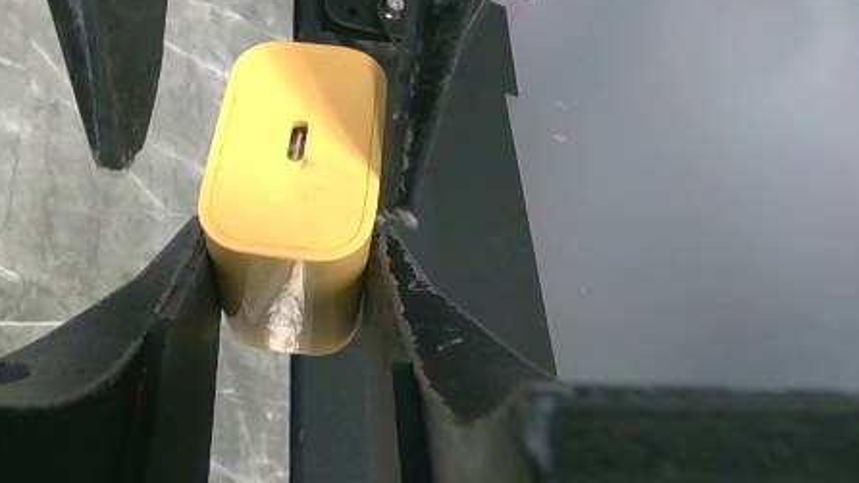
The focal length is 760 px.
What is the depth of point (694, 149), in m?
0.44
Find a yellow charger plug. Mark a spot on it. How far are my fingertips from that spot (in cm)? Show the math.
Where the fingertips would meet: at (298, 238), depth: about 14.9 cm
Yellow charger plug: at (289, 181), depth: about 11.7 cm
Ahead = object depth - fingertip depth = 11.7 - 14.9 = -3.2 cm
Right of the fingertips: about 0.0 cm
Down from the fingertips: about -1.3 cm
Total distance = sqrt(ahead^2 + right^2 + down^2) = sqrt((-3.2)^2 + 0.0^2 + (-1.3)^2) = 3.5 cm
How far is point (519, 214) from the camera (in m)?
0.36
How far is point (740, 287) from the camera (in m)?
0.39
